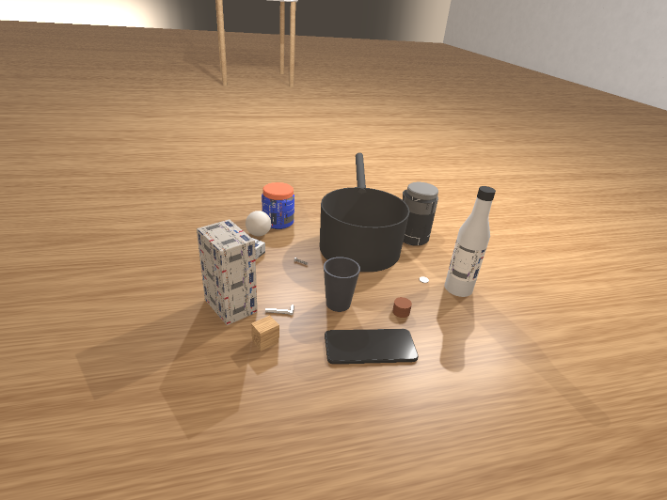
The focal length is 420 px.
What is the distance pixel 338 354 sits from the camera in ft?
2.307

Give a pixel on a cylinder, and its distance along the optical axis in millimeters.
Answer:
(402,307), 795 millimeters

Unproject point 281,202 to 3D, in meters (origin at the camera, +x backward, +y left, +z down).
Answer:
(-1.012, 0.125, -0.114)

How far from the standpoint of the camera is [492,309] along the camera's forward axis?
847 millimetres

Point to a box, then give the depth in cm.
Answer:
(228, 270), 69.6 cm

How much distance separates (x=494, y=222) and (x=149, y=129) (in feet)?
4.320

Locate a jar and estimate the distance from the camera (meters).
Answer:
(278,204), 1.012 meters

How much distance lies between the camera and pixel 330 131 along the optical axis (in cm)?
178.4

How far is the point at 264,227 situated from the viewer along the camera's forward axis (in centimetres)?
99.0

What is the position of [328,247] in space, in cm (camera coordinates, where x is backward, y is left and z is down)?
(-93.3, 1.1, -0.5)

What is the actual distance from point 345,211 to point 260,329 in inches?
17.69

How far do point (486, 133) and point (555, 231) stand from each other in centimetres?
91.0

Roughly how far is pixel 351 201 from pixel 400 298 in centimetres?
32.1

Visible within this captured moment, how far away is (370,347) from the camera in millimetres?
723

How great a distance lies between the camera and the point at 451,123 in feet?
6.648

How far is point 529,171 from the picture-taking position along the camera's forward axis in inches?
60.67

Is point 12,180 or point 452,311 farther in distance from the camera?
point 12,180

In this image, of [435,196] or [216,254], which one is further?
[435,196]

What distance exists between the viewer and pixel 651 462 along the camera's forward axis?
586 mm

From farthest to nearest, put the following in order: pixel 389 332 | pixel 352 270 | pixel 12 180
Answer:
pixel 12 180 > pixel 352 270 > pixel 389 332
